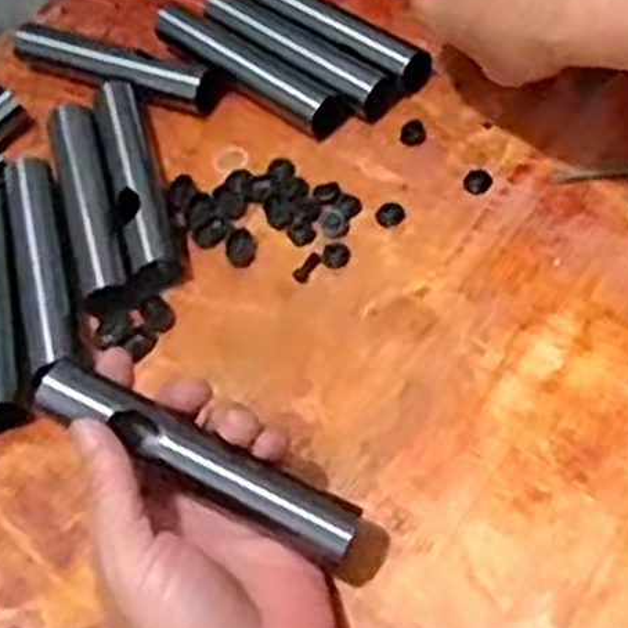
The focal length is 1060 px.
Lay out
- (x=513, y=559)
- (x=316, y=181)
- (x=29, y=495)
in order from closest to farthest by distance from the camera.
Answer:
(x=513, y=559), (x=29, y=495), (x=316, y=181)

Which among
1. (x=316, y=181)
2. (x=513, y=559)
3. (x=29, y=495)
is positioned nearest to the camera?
(x=513, y=559)

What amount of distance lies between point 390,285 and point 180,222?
0.122 m

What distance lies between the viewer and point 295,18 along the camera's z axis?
61.8 cm

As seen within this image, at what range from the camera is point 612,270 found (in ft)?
1.663

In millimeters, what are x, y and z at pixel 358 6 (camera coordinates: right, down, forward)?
(27, -189, 637)

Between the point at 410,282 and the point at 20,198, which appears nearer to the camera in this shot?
the point at 410,282

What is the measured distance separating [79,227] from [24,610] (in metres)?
0.189

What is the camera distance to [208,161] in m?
0.596

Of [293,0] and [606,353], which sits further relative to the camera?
[293,0]

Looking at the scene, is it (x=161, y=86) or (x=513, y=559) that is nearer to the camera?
(x=513, y=559)

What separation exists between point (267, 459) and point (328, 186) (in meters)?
0.180

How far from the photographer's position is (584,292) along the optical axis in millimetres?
503

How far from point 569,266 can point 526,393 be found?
0.073 m

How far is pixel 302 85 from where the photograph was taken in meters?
0.585

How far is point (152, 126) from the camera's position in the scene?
62.0 cm

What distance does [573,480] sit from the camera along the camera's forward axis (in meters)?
0.456

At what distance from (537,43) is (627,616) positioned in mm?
240

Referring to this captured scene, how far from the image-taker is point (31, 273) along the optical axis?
0.553 m

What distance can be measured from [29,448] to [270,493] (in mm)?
143

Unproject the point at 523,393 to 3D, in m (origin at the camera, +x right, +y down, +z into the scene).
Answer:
(0.095, 0.036, 0.482)

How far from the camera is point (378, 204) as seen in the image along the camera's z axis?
0.554 m

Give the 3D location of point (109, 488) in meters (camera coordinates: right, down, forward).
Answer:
(-0.076, 0.065, 0.415)
